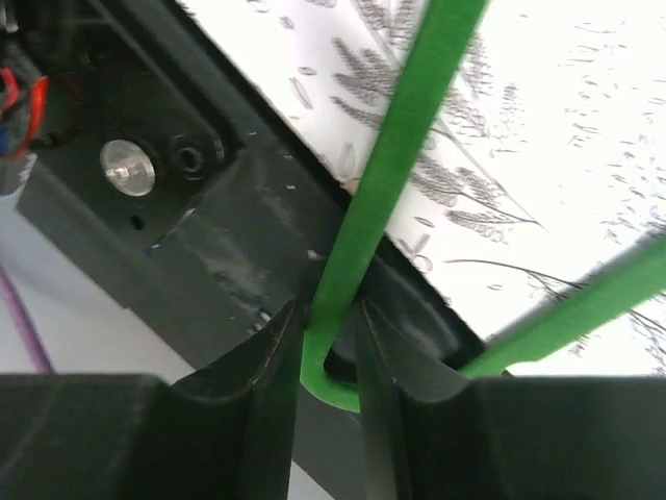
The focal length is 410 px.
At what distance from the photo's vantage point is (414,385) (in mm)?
72

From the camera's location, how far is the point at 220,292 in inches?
6.60

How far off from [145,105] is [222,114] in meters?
0.025

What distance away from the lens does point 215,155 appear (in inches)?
5.13

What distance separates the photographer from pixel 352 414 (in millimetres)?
180

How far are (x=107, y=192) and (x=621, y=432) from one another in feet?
0.549

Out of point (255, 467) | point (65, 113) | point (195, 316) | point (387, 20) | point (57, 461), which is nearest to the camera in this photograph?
point (57, 461)

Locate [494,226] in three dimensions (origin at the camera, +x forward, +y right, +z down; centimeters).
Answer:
(11.6, 4.6, -0.8)

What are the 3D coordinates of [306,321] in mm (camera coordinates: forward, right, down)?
(152, -10, 25)

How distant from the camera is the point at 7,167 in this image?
168mm

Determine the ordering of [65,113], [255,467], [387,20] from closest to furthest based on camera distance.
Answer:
[255,467] < [387,20] < [65,113]

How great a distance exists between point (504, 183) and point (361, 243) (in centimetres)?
4.4

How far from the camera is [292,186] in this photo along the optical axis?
13.3 centimetres

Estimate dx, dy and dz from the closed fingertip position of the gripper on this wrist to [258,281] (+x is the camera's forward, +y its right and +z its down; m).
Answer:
(0.009, -0.028, -0.009)

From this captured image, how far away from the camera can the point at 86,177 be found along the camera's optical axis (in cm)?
15.3

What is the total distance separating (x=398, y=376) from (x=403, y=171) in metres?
0.058

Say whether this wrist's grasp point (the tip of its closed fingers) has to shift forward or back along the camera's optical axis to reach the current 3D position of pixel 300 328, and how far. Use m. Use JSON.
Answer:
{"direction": "back", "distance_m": 0.026}

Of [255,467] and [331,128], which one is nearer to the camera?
[255,467]

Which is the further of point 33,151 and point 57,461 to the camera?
point 33,151

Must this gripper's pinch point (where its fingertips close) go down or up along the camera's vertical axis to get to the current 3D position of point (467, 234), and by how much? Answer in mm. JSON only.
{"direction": "up", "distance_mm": 25}

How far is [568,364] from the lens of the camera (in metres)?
0.132

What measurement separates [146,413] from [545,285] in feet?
0.386

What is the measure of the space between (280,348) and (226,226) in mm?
68

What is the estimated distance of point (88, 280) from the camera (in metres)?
0.192

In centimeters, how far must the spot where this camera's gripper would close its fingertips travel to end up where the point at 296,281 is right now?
1.6

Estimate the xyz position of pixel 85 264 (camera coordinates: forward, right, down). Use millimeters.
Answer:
(186, -113, 4)

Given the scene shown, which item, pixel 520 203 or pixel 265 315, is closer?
pixel 520 203
